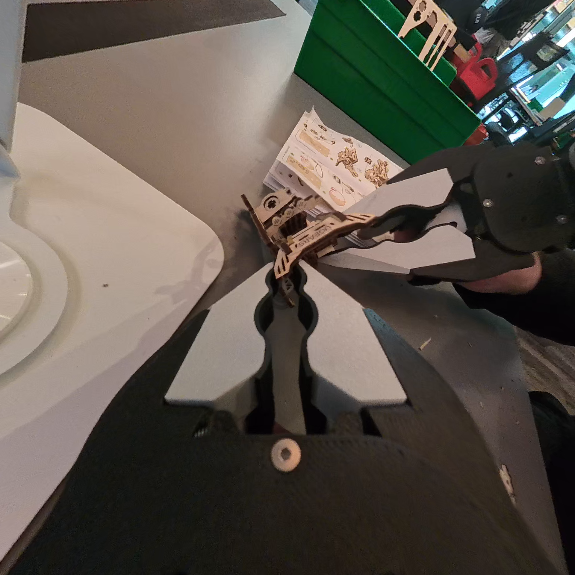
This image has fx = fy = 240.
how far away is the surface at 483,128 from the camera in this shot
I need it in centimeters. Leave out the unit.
110.6

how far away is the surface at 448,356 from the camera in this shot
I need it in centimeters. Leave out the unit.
25.5

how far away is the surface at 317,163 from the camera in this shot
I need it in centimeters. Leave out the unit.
26.8

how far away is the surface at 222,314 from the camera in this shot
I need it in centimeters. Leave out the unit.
9.2

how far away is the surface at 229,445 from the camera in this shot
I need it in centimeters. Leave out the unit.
5.1

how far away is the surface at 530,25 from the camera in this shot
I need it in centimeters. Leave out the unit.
222.8

